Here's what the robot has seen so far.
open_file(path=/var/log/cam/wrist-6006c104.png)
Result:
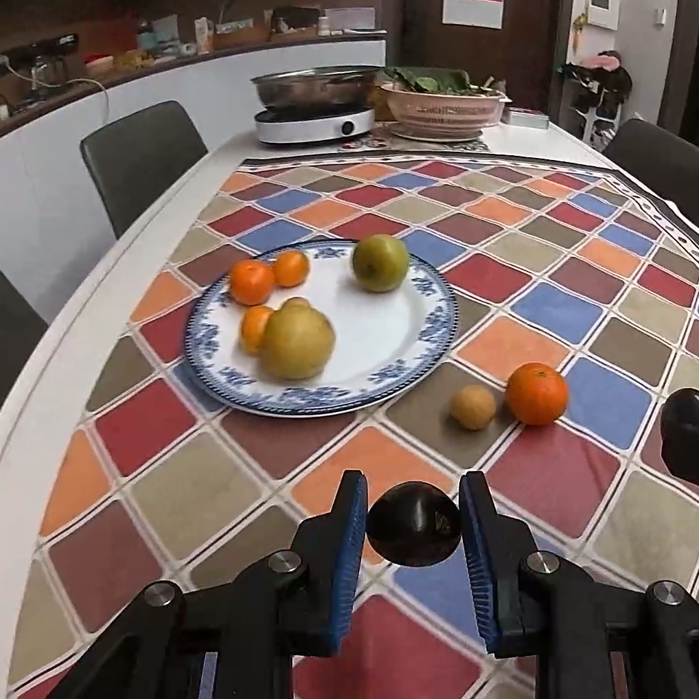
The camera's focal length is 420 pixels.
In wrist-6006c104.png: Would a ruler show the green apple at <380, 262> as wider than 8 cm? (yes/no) no
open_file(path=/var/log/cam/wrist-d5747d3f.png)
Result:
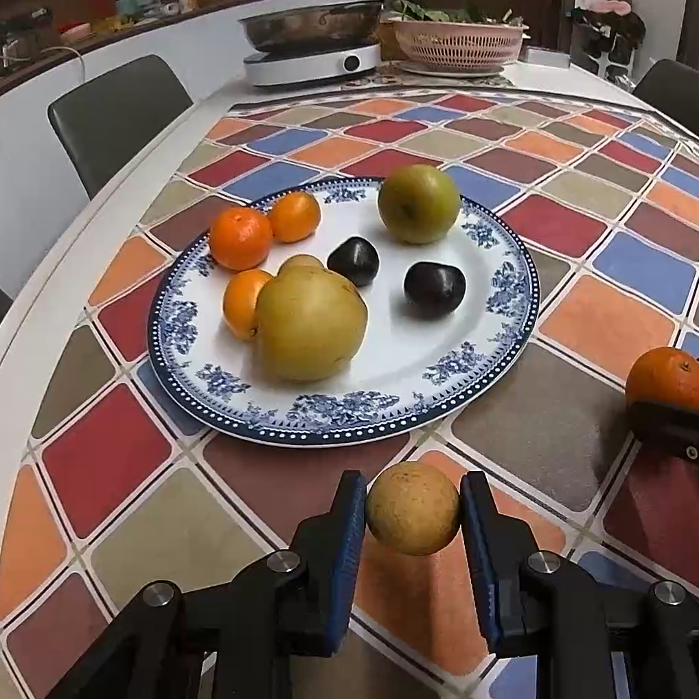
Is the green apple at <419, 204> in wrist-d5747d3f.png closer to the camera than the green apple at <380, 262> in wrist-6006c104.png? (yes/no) yes
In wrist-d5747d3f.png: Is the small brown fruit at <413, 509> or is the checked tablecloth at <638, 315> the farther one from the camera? the checked tablecloth
